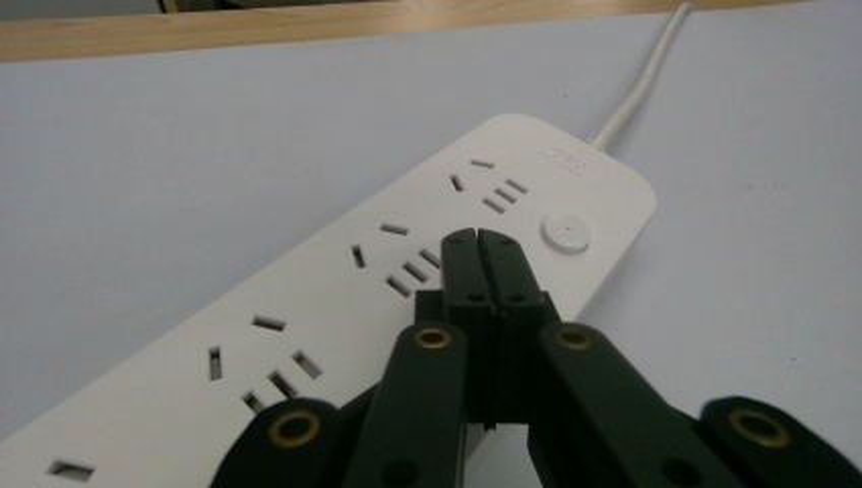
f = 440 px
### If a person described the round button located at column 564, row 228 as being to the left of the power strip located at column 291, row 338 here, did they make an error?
yes

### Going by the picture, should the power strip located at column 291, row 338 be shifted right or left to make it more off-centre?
left

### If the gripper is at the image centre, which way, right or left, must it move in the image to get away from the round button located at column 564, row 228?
left

